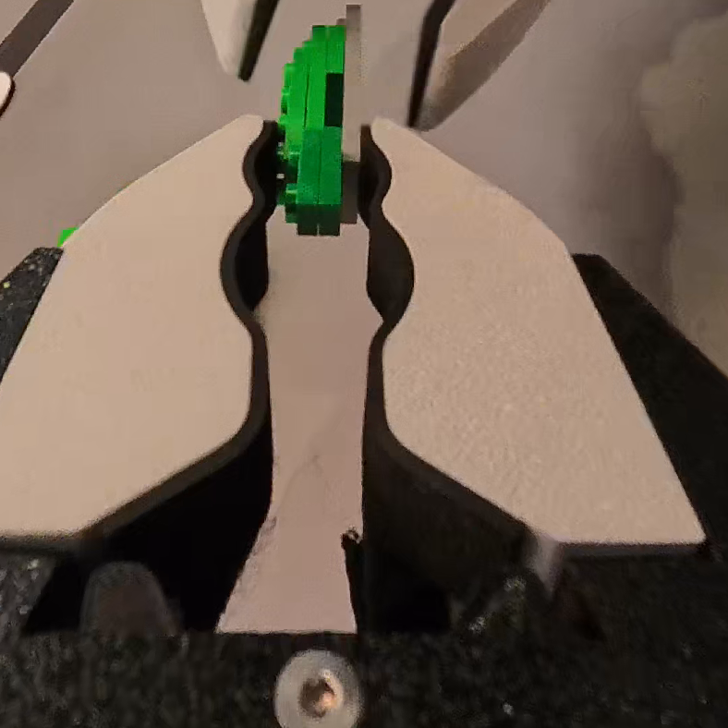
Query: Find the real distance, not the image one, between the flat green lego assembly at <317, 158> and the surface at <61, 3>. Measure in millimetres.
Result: 415 mm
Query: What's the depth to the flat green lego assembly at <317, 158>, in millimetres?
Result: 112 mm
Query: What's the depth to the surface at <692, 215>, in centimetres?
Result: 19.1 cm
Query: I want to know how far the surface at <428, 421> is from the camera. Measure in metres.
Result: 0.078 m
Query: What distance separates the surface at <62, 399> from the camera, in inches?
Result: 3.0 in
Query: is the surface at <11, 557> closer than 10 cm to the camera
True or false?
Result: true
